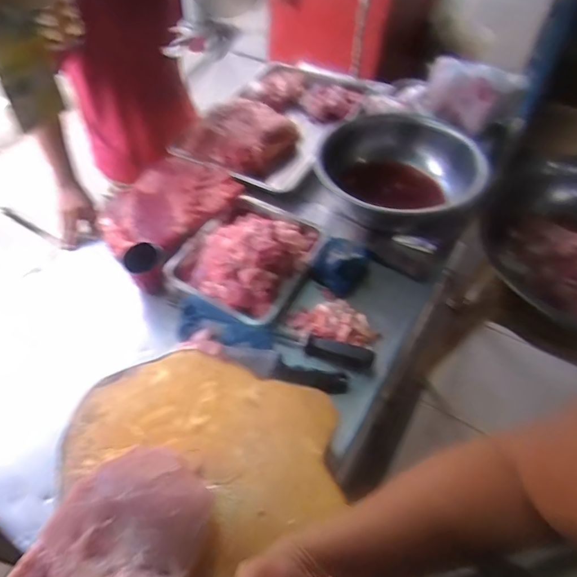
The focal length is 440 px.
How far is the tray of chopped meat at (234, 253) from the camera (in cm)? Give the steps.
Opposite edges: (183, 244), (294, 297)
Physical size ≈ 26.5 cm
Size in the image = √((294 - 183)² + (297 - 244)²) = 123 px
Distance = focal length × physical size / size in the image = 440 × 26.5 / 123 = 94.8 cm
